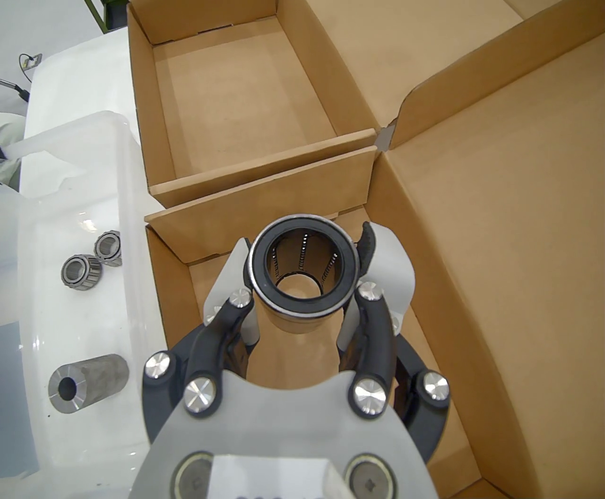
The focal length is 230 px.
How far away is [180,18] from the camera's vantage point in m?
0.298

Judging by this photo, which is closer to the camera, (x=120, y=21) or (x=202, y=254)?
(x=202, y=254)

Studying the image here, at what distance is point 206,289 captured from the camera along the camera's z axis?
0.755 ft

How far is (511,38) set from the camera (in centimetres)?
11.2

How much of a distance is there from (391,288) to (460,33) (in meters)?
0.289

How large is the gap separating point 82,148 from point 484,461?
1.469ft

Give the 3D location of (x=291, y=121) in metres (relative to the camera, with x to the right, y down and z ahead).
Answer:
(-0.003, -0.152, 0.280)

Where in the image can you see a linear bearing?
(303, 269)

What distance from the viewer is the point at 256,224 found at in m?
0.216

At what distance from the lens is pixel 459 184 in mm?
159

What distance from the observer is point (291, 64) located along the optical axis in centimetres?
30.5

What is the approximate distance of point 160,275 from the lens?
0.178 meters

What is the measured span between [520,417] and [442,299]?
87mm

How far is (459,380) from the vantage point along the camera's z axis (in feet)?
0.584

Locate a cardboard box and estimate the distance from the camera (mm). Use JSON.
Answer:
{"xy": [237, 108], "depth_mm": 286}

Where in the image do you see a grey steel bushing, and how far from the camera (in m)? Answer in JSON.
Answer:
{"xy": [88, 382], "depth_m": 0.167}

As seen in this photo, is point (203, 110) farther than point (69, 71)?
No

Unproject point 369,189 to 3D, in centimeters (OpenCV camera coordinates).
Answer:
(7.6, -5.3, 22.5)

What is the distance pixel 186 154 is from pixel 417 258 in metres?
0.274

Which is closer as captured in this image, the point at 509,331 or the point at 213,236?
the point at 509,331
